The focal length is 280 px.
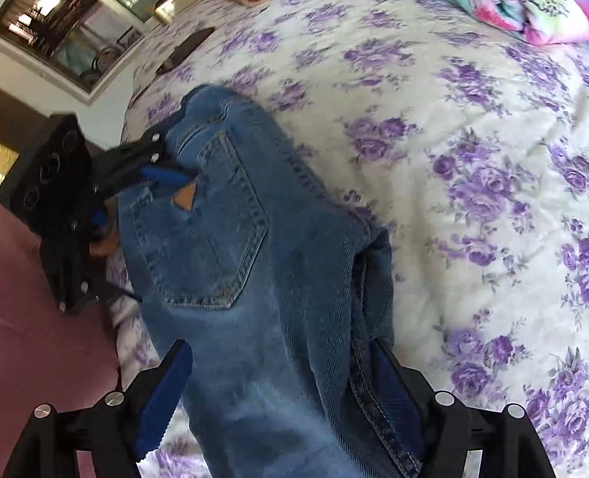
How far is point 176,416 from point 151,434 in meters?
0.165

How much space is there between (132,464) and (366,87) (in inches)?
10.70

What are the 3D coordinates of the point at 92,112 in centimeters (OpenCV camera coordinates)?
(-139.1, -95.6, 140.8)

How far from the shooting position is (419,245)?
157 mm

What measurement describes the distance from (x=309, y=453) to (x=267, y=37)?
495 mm

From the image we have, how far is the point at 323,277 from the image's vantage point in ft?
0.477

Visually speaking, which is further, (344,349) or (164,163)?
(164,163)

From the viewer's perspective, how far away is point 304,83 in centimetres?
25.5

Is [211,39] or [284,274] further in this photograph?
[211,39]

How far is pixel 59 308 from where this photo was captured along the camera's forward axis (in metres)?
0.159

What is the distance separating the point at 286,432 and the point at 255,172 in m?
0.179

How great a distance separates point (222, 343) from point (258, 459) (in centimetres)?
8.5

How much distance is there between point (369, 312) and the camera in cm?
14.3

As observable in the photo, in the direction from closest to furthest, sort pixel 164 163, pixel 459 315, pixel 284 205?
pixel 459 315, pixel 284 205, pixel 164 163

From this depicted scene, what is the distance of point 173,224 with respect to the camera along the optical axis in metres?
0.213

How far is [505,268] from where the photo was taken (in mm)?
128

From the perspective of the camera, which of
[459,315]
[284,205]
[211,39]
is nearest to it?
[459,315]

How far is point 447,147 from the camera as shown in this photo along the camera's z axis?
16.8 centimetres

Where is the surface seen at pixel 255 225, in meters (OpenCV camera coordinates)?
(-0.026, -0.009, 0.188)

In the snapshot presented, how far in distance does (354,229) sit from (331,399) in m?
0.090

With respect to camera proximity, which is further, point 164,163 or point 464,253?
point 164,163

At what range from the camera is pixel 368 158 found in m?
0.190

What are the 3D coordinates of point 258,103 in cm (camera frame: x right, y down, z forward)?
(-3.7, -15.1, 27.7)
